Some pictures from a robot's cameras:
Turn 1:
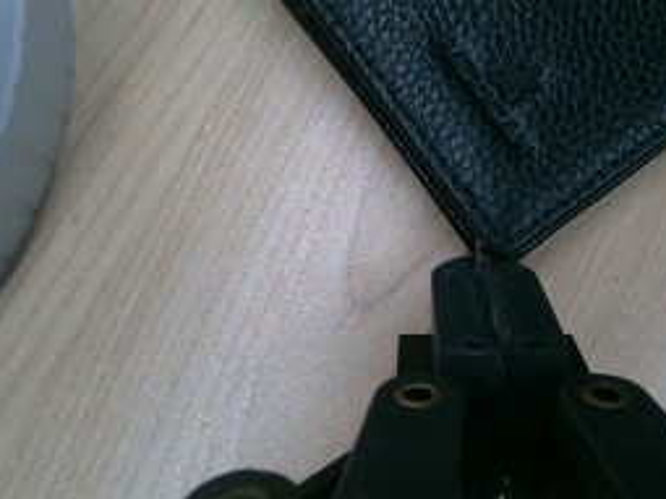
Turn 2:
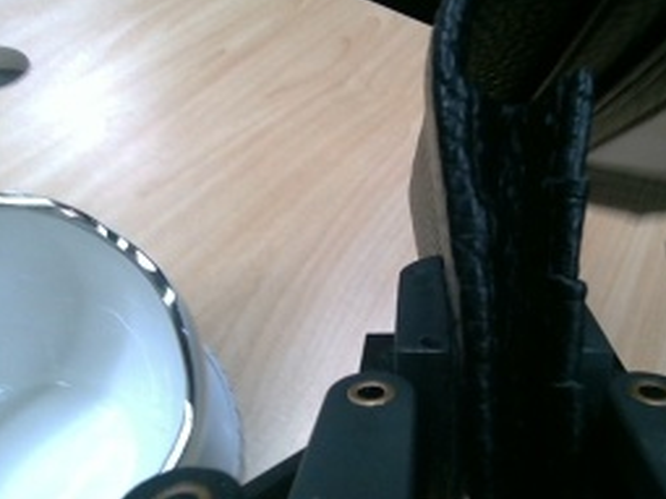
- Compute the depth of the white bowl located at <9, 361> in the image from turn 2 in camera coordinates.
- 241 mm
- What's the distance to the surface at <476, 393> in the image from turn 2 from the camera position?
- 73 mm
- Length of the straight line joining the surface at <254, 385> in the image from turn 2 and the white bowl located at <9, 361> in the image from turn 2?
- 96 mm
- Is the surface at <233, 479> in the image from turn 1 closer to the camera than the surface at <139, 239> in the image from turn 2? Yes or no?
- Yes
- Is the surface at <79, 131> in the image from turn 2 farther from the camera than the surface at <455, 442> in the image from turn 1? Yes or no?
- Yes
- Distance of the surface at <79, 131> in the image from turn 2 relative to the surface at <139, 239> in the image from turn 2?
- 96 mm
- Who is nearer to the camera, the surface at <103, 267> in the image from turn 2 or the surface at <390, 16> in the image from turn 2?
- The surface at <103, 267> in the image from turn 2
